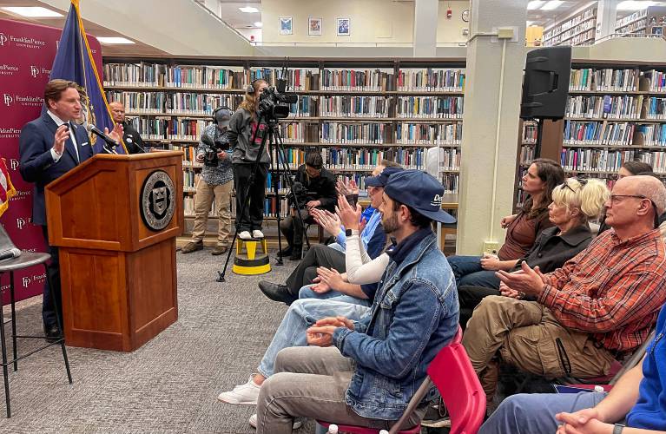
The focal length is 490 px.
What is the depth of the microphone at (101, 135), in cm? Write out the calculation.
Edges: (86, 124), (116, 146)
Real size parallel to the image plane: about 21.8 cm
Size in the image = sqrt((116 - 86)^2 + (146 - 124)^2) = 37 px
Depth = focal length * real size / size in the image = 490 * 21.8 / 37 = 288.7 cm
